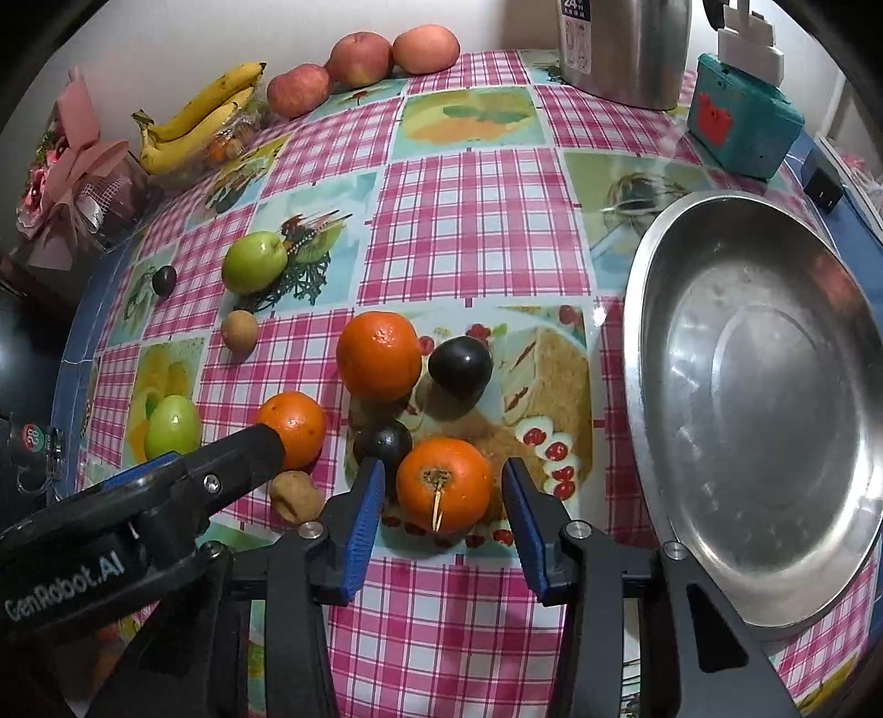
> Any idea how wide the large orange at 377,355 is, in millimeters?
about 36 millimeters
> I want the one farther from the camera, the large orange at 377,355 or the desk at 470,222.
the desk
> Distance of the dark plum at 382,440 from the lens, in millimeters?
about 132 millimeters
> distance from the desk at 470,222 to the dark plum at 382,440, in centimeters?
about 12.8 centimeters
